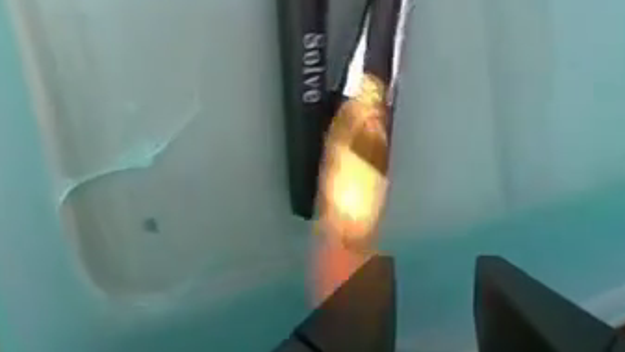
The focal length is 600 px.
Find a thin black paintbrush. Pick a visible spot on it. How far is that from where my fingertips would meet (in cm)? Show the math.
Where the fingertips would meet: pixel (439, 279), depth: about 11.0 cm
Thin black paintbrush: pixel (301, 130), depth: about 14.5 cm
Forward = object depth - fingertip depth = 14.5 - 11.0 = 3.5 cm
Right of the fingertips: about -3.0 cm
Down from the fingertips: about -3.0 cm
Straight-line distance = sqrt(forward^2 + right^2 + down^2) = sqrt(3.5^2 + (-3.0)^2 + (-3.0)^2) = 5.5 cm
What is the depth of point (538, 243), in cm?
17.5
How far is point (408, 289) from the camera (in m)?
0.154
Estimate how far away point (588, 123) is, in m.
0.201
